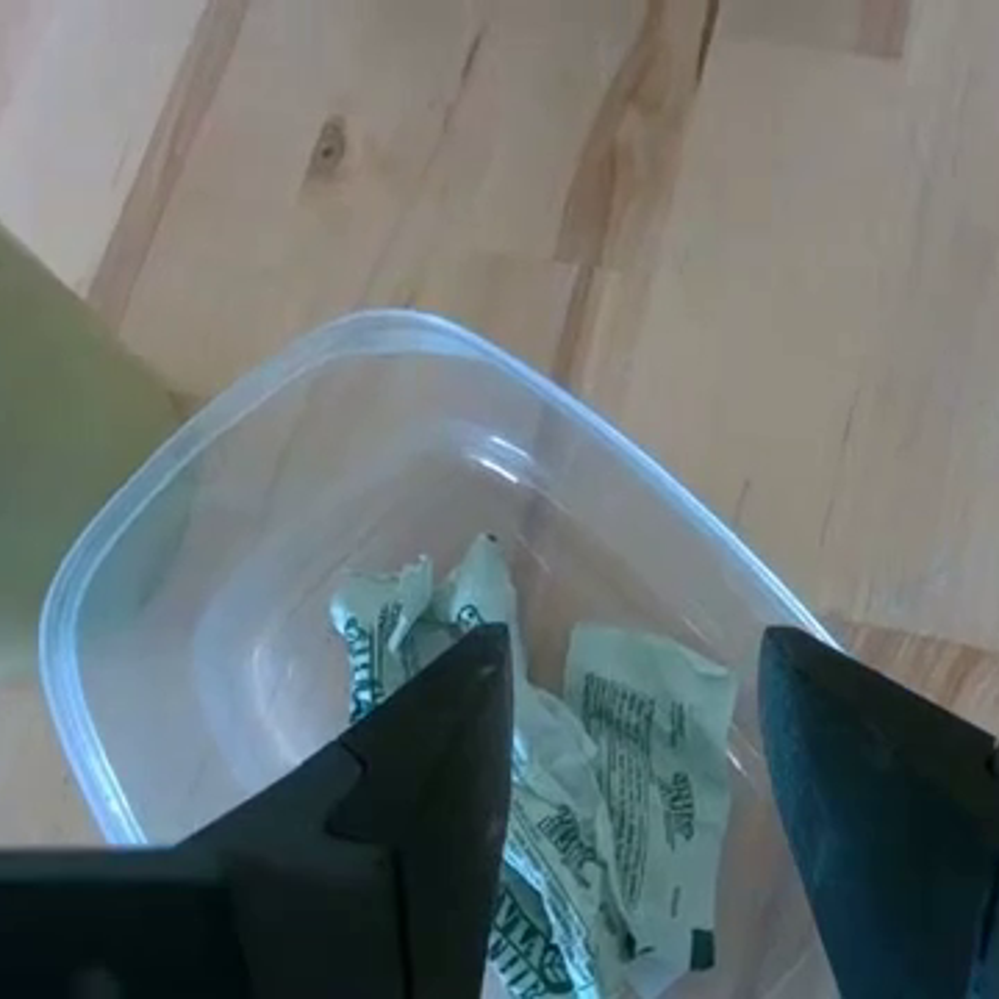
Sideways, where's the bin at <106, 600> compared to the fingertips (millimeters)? Estimate: 89 millimeters to the left.
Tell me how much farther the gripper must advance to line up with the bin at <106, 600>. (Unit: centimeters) 4.5 centimeters more.
